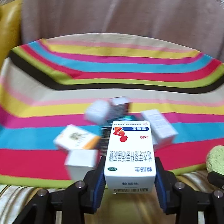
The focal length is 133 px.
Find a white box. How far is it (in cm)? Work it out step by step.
Location: (130, 156)
Edge pixels: (106, 156), (154, 157)
Span in the image = √((154 − 106)² + (157 − 156)²) = 48 px
Real span ≈ 4.1 cm
Depth = focal length × real span / span in the image = 133 × 4.1 / 48 = 11.4 cm
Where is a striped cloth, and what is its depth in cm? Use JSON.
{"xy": [116, 61], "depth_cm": 54.6}
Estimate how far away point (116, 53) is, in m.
0.548
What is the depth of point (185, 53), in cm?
60.1
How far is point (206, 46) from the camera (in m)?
0.537
